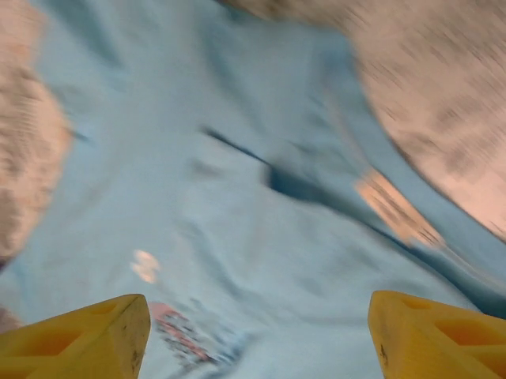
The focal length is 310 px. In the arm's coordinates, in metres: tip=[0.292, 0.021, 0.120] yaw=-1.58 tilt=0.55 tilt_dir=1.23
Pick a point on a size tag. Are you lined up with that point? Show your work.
Size tag: at (392, 207)
Going straight down, the gripper lands at: (349, 205)
Error right in the image ≈ 0.024 m
Error up in the image ≈ 0.002 m
Image right, in the arm's axes = (cos(yaw), sin(yaw)) = (cos(-1.58), sin(-1.58)) = (-0.009, -1.000)
Image up, in the arm's axes = (-sin(yaw), cos(yaw)) = (1.000, -0.009)
Move = error right · image right + error up · image up = 0.024 · (-0.009, -1.000) + 0.002 · (1.000, -0.009) = (0.002, -0.024) m
Target = tip + move = (0.292, 0.021) + (0.002, -0.024) = (0.294, -0.003) m
Distance to move = √(0.002² + (-0.024)²) = 0.024 m
Lined up (within 0.02 m)? 0.024 ≥ 0.02, so no
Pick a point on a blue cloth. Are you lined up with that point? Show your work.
Blue cloth: at (229, 134)
Going straight down, the gripper lands at: (349, 205)
Error right in the image ≈ -0.083 m
Error up in the image ≈ 0.040 m
Image right, in the arm's axes = (cos(yaw), sin(yaw)) = (cos(-1.58), sin(-1.58)) = (-0.009, -1.000)
Image up, in the arm's axes = (-sin(yaw), cos(yaw)) = (1.000, -0.009)
Move = error right · image right + error up · image up = -0.083 · (-0.009, -1.000) + 0.040 · (1.000, -0.009) = (0.041, 0.083) m
Target = tip + move = (0.292, 0.021) + (0.041, 0.083) = (0.333, 0.104) m
Distance to move = √(0.041² + 0.083²) = 0.093 m
Lined up (within 0.02 m)? 0.093 ≥ 0.02, so no
